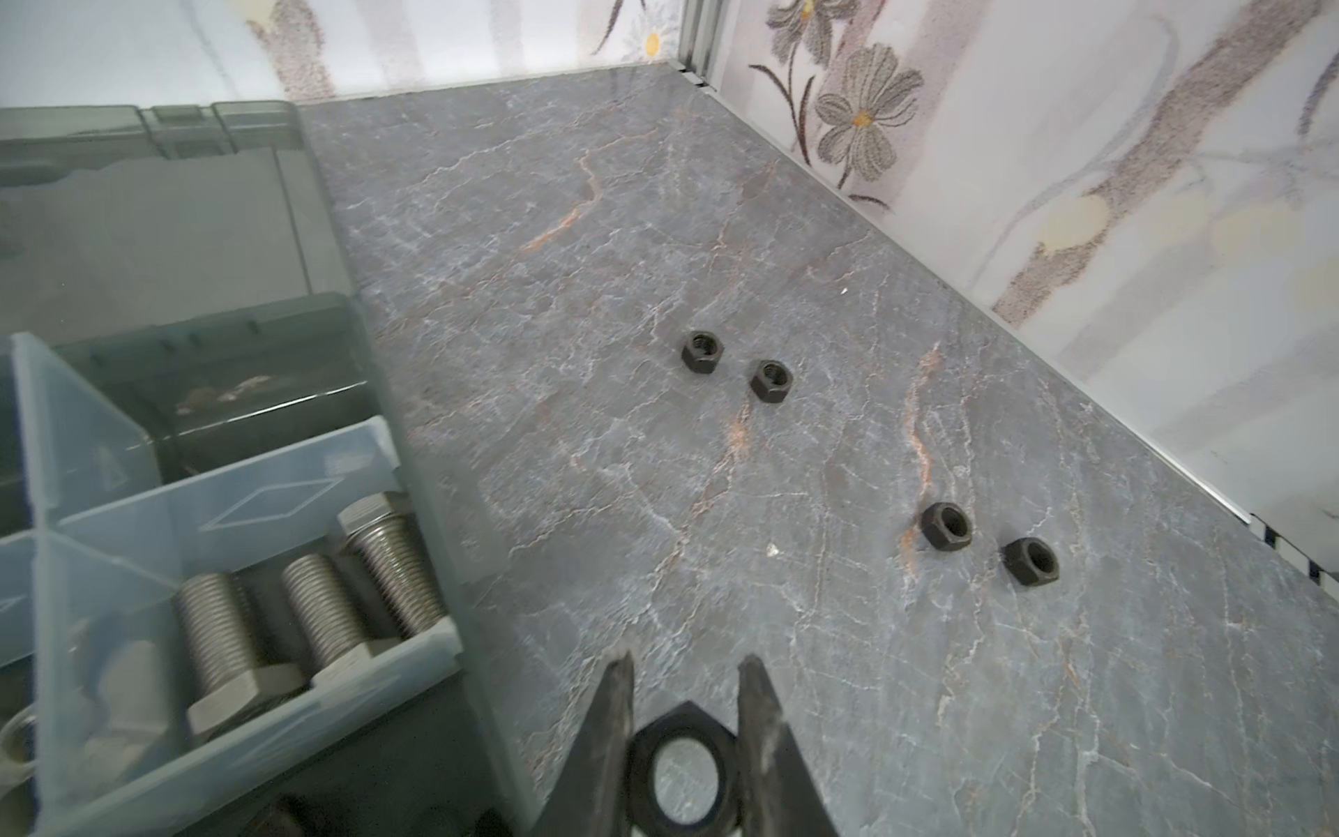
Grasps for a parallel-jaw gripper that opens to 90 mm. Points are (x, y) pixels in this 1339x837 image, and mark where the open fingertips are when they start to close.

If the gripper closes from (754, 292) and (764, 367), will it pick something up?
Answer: No

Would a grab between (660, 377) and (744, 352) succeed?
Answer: Yes

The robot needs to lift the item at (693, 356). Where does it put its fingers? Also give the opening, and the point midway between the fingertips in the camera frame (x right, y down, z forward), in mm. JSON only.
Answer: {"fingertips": [[665, 342], [734, 372]], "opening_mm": 42, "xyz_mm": [9, -30, 267]}

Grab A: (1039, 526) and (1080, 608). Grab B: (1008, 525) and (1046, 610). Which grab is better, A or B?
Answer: B

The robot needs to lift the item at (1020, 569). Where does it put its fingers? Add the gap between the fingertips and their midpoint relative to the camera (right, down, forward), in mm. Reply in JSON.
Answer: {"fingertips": [[998, 524], [1054, 610]], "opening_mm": 44, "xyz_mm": [177, 74, 243]}

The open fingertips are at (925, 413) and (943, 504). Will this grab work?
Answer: No

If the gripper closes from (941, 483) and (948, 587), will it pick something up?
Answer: Yes

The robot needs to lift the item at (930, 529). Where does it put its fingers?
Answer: [[912, 490], [971, 573]]

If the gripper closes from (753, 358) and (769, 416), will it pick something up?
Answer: Yes

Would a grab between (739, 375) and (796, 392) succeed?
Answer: Yes

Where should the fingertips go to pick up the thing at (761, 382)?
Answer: [[736, 365], [801, 406]]

